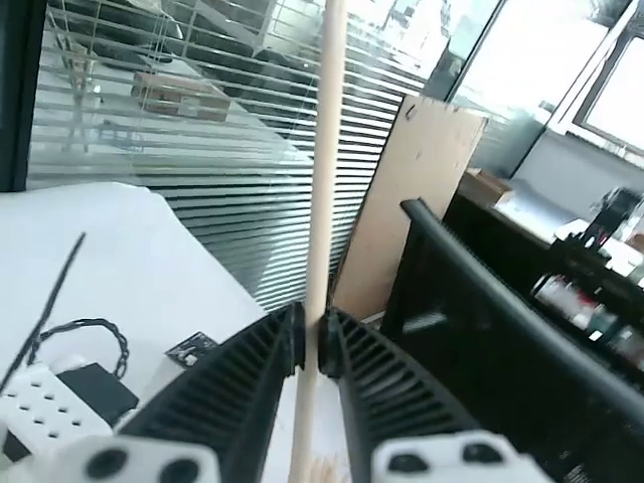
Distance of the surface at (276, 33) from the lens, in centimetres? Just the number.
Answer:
70.0
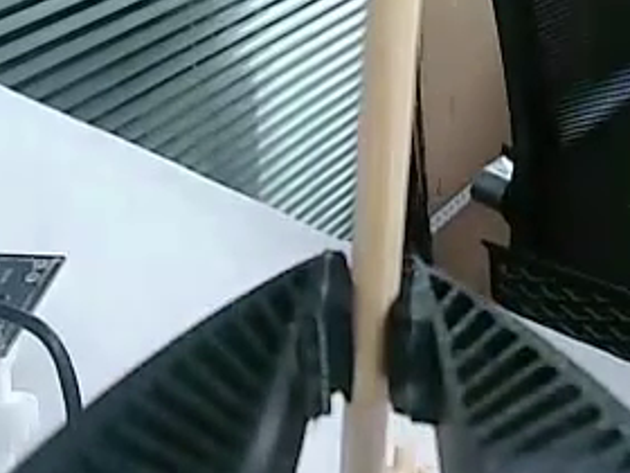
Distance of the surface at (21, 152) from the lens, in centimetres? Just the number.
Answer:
60.5
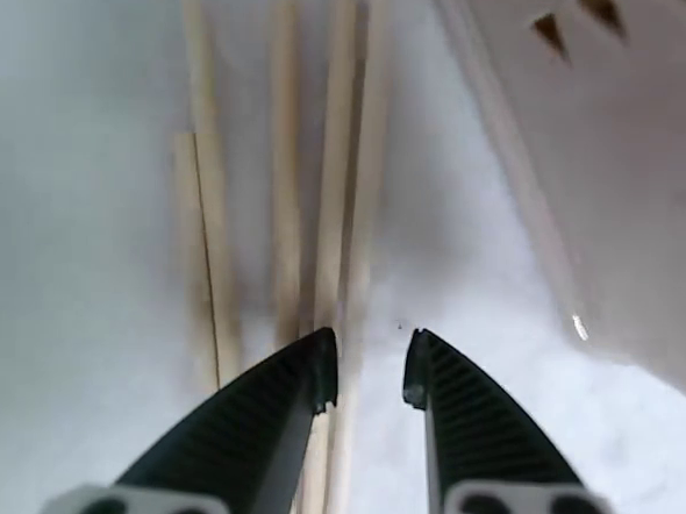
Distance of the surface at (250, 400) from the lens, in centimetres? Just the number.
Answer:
10.6
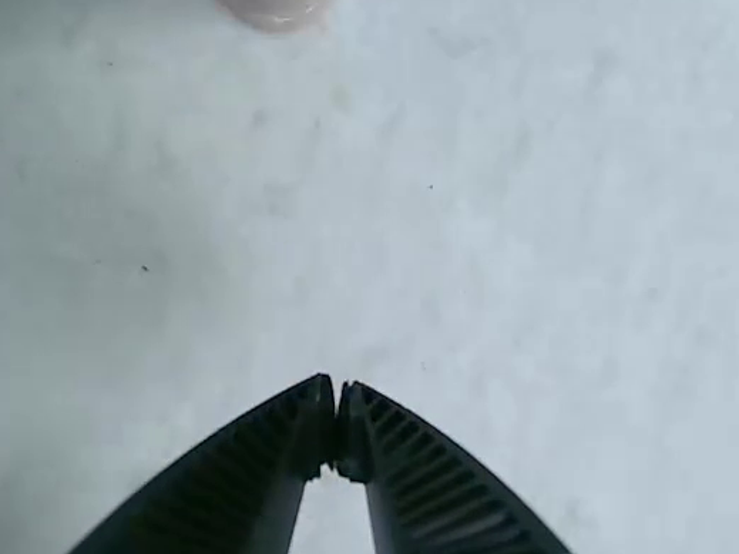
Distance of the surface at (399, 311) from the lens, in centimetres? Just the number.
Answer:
21.1
